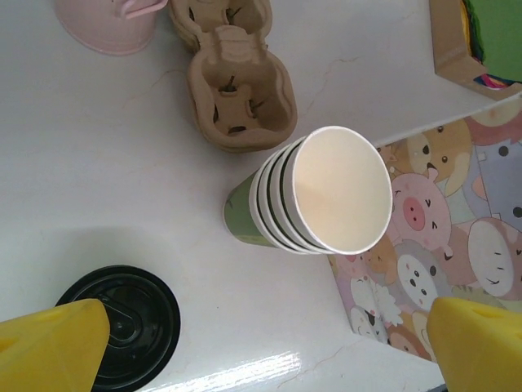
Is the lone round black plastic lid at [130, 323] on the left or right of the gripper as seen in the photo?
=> left
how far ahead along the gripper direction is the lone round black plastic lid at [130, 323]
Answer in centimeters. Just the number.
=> 11.4
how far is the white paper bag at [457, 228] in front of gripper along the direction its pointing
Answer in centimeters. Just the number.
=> 12.8
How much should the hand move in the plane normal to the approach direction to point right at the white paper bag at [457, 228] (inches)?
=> right 5.5; down 1.9
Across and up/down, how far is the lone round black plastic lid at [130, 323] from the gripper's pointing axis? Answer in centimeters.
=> left 10.6; down 12.9
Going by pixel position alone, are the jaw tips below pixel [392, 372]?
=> no
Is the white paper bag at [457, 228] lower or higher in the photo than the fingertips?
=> higher
